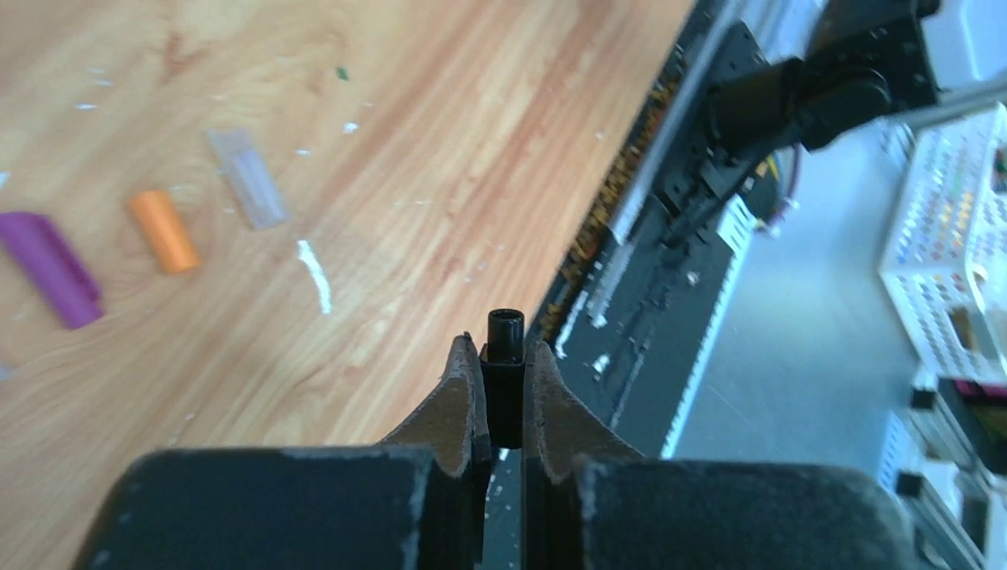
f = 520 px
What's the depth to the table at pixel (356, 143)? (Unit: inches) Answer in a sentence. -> The table at pixel (356, 143) lies at roughly 9.4 in from the camera.
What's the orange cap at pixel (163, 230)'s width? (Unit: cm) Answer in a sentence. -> The estimated width of the orange cap at pixel (163, 230) is 1.4 cm.
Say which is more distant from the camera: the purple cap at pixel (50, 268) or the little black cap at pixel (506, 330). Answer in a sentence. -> Out of the purple cap at pixel (50, 268) and the little black cap at pixel (506, 330), the one further from the camera is the purple cap.
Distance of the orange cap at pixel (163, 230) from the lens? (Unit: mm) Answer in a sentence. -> The orange cap at pixel (163, 230) has a depth from the camera of 186 mm.
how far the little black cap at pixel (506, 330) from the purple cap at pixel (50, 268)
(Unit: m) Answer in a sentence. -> Between the little black cap at pixel (506, 330) and the purple cap at pixel (50, 268), the distance is 0.157 m.
